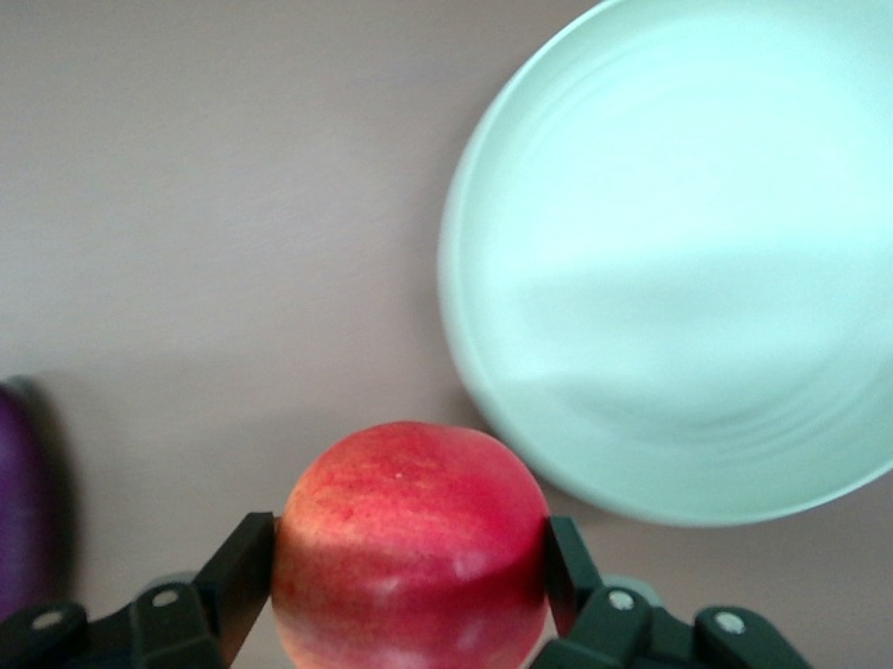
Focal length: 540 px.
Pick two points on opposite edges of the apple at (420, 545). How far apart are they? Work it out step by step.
Physical size ≈ 7.1 cm
Edges: (275, 545), (543, 545)
Size in pixels = 543 − 275 = 268 px
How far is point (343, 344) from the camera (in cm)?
26.7
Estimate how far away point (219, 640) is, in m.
0.12
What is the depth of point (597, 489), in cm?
24.2
